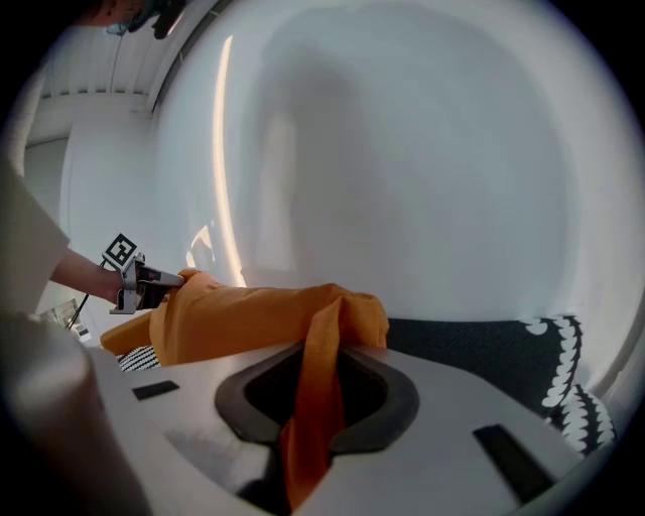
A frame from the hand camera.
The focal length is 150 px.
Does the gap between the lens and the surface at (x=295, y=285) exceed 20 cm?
yes
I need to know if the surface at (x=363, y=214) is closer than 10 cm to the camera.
no
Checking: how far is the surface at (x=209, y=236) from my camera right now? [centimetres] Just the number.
45.0
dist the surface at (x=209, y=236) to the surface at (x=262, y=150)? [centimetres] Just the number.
35.8
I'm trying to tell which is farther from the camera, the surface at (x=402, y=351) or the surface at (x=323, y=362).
surface at (x=402, y=351)
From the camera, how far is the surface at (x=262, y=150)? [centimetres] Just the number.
25.7
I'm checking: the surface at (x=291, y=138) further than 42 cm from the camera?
no
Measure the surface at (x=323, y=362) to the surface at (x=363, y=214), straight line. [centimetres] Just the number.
18.6
